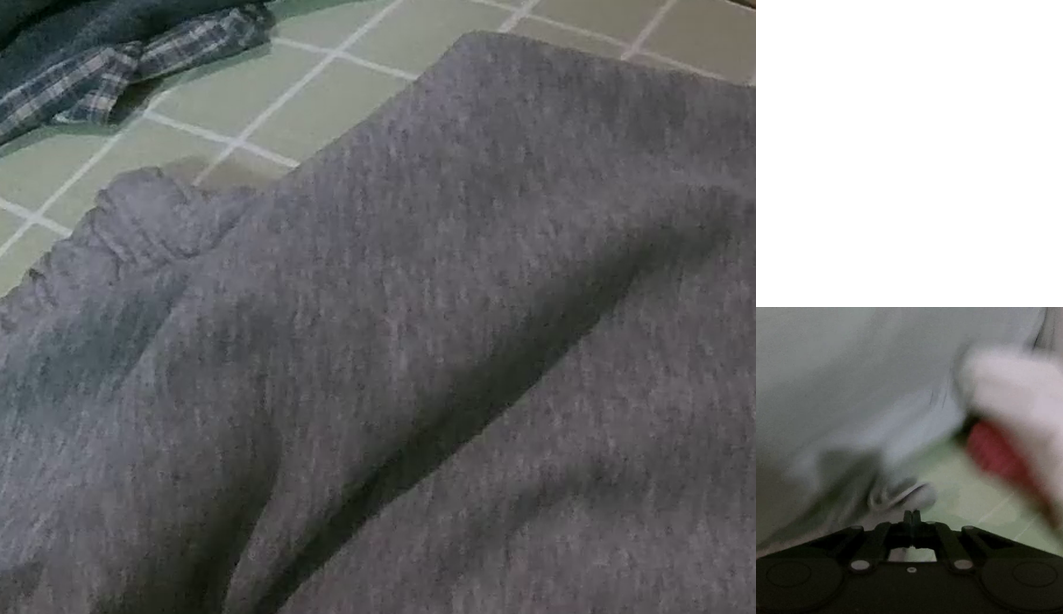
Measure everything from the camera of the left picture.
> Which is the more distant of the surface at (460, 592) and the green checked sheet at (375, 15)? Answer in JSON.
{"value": "green checked sheet at (375, 15)"}
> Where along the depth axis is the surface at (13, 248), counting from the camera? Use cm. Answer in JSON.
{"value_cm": 22.9}
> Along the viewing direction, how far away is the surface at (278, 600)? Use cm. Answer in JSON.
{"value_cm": 13.0}
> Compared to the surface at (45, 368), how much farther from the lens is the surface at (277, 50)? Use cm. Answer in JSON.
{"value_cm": 10.4}
